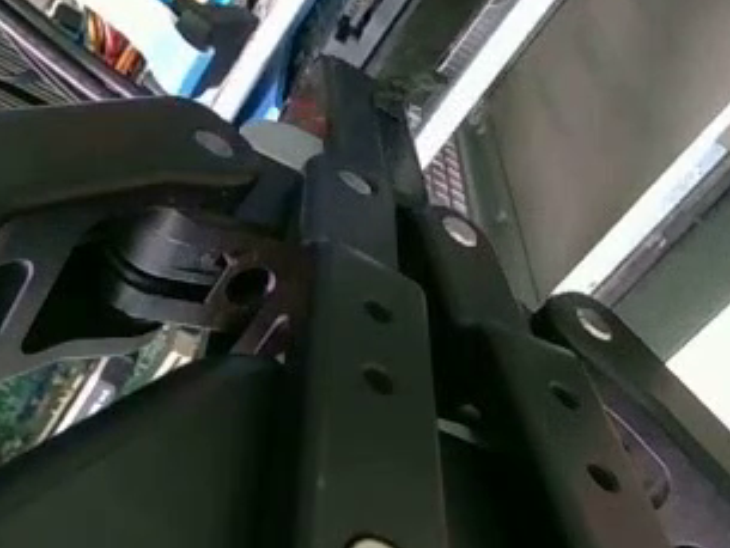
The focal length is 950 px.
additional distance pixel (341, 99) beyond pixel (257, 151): 2.7 cm
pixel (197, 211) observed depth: 10.9 cm
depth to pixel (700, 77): 22.0 cm
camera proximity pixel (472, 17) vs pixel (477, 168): pixel (472, 17)
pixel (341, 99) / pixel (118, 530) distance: 9.0 cm
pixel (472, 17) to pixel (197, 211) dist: 9.1 cm
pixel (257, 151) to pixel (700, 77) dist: 14.0 cm
